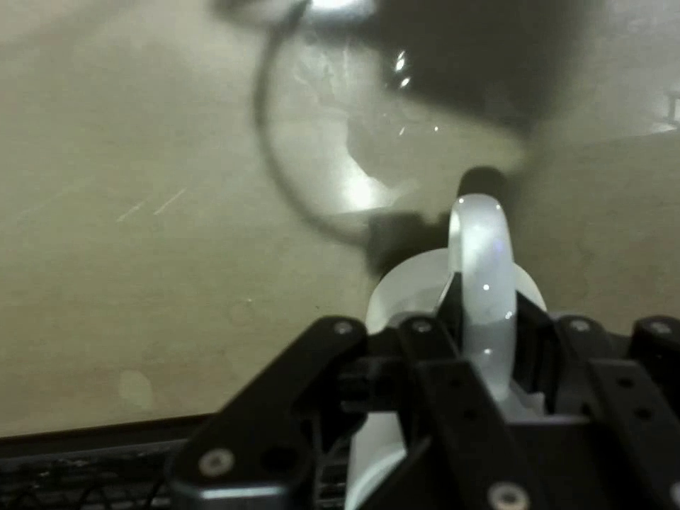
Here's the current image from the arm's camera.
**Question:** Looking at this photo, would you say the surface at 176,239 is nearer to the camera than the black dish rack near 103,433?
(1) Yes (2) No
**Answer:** 1

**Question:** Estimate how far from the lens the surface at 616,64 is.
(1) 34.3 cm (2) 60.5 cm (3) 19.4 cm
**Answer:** 3

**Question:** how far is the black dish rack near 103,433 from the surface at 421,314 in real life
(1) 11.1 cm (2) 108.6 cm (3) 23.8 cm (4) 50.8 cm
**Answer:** 3

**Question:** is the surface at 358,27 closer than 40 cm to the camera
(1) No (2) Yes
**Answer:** 2

